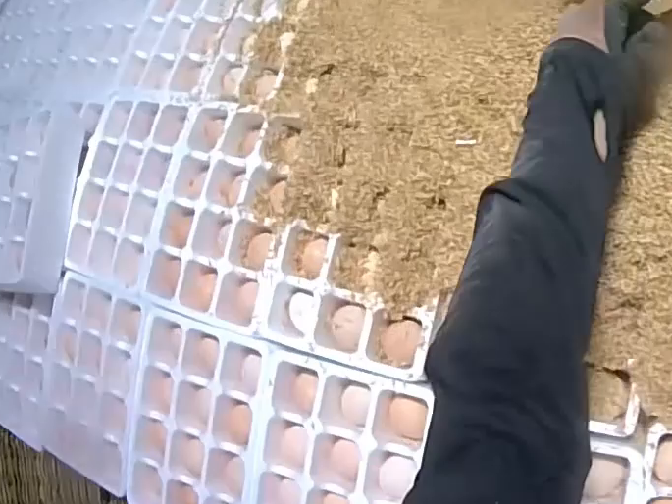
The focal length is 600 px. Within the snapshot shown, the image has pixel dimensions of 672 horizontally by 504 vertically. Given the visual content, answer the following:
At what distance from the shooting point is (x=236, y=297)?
2.213ft

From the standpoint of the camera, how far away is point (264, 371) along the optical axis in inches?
24.12

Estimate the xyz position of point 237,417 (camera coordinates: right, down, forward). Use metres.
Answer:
(-0.119, 0.178, 0.654)

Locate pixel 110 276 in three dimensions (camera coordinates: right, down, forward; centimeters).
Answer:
(-30.4, 3.1, 75.6)

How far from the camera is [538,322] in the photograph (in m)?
0.298

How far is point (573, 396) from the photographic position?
11.09 inches

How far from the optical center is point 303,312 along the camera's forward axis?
0.632 meters

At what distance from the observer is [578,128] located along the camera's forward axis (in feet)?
1.109

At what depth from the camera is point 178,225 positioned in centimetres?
75.4

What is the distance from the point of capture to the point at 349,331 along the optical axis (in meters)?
0.578

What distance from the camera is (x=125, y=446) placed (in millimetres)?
691

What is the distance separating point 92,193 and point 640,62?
0.710 m

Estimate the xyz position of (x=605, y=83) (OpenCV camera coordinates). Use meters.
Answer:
(0.164, -0.109, 0.341)
